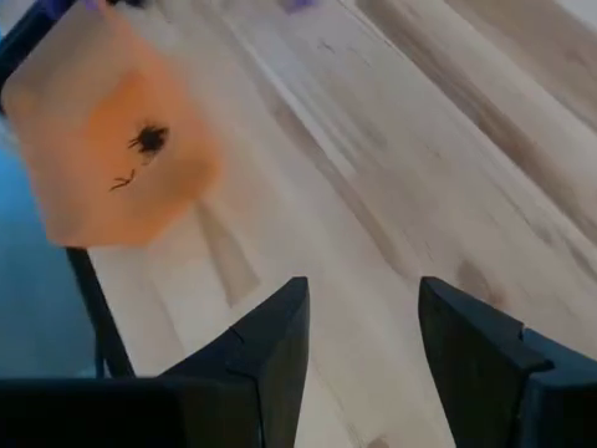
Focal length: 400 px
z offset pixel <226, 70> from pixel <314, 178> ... 59 millimetres
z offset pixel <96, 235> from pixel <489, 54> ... 53 millimetres
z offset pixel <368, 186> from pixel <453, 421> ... 192 millimetres
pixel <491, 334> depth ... 69 millimetres
